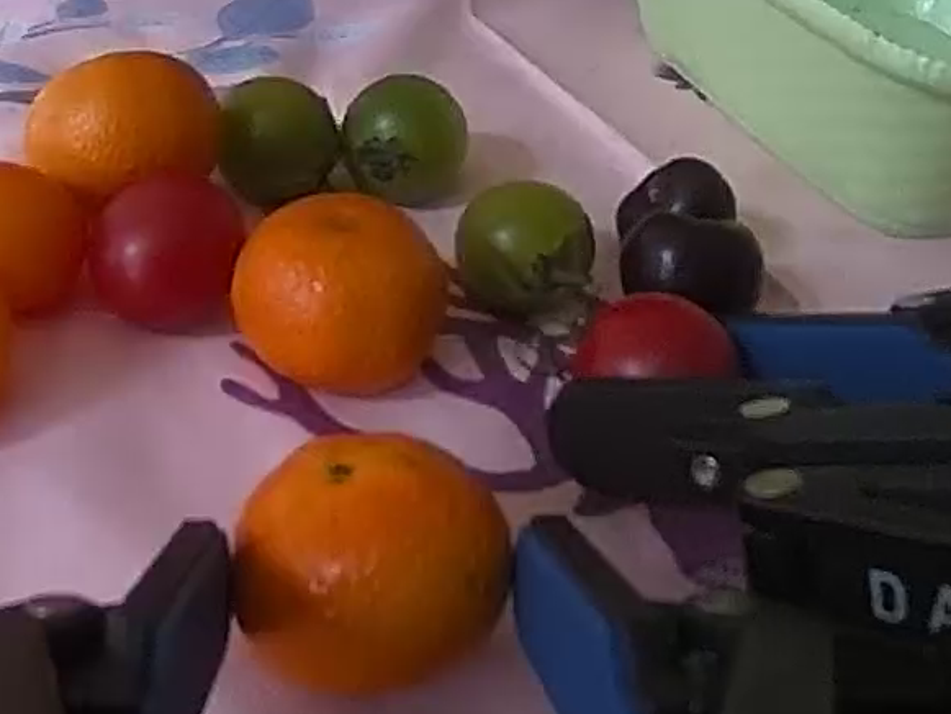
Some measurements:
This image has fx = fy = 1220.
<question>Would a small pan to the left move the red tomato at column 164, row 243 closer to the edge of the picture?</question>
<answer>no</answer>
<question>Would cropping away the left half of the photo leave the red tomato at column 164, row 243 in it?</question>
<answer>no</answer>
